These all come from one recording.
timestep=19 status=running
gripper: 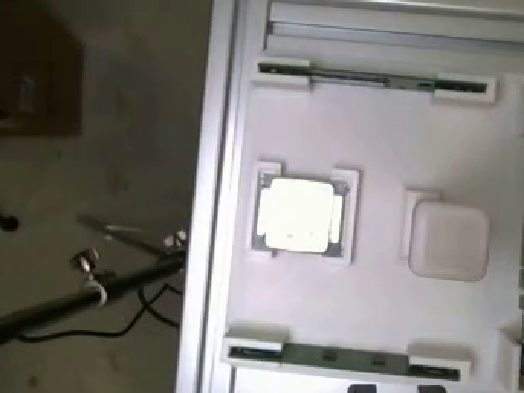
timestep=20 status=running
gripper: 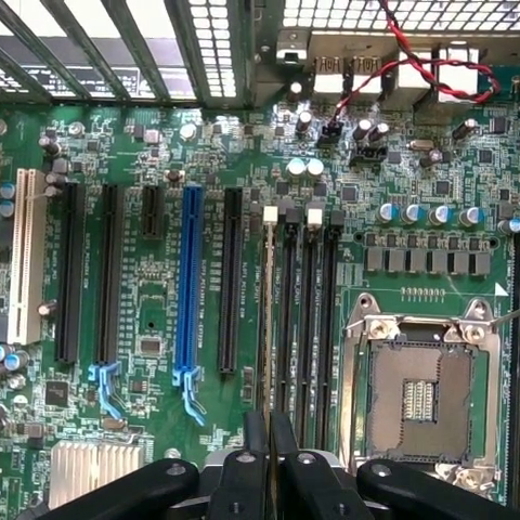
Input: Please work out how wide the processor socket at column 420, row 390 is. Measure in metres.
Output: 0.049
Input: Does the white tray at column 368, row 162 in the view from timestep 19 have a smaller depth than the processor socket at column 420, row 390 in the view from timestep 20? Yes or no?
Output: no
